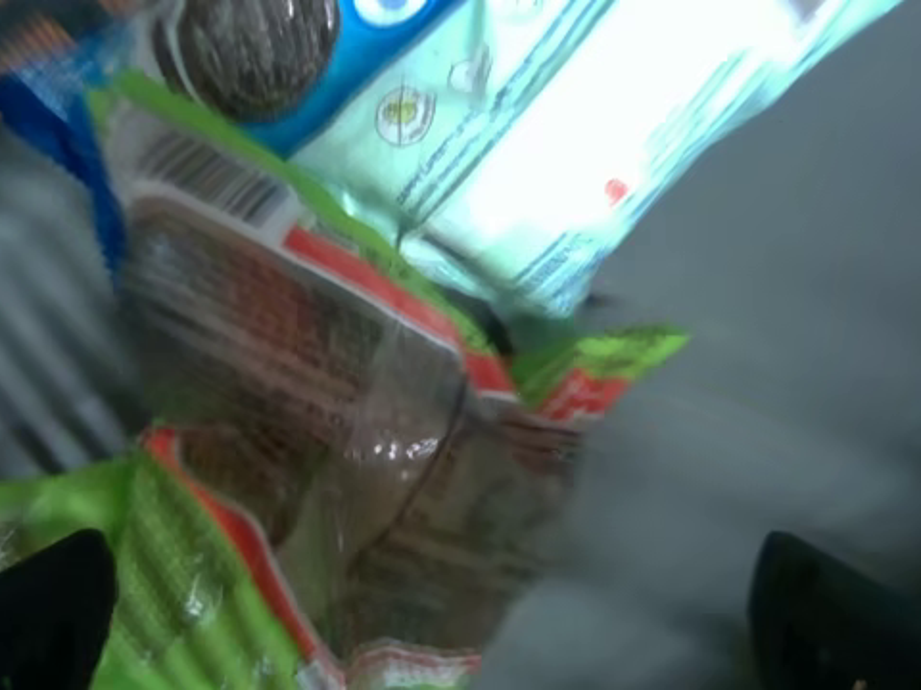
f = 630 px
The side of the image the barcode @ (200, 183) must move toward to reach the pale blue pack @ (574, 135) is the right.
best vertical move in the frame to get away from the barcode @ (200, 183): down
